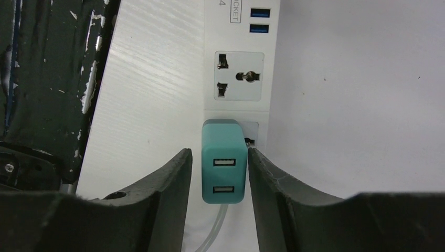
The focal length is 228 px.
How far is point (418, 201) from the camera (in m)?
0.033
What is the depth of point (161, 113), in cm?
19.7
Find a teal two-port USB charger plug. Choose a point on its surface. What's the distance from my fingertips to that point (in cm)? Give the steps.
Where the fingertips would meet: at (218, 152), depth: about 15.0 cm
Teal two-port USB charger plug: at (224, 159), depth: about 12.6 cm
Ahead = object depth - fingertip depth = 12.6 - 15.0 = -2.4 cm
Right of the fingertips: about 0.3 cm
Down from the fingertips: about 0.2 cm
Straight-line distance = sqrt(ahead^2 + right^2 + down^2) = sqrt((-2.4)^2 + 0.3^2 + 0.2^2) = 2.4 cm
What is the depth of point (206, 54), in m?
0.153
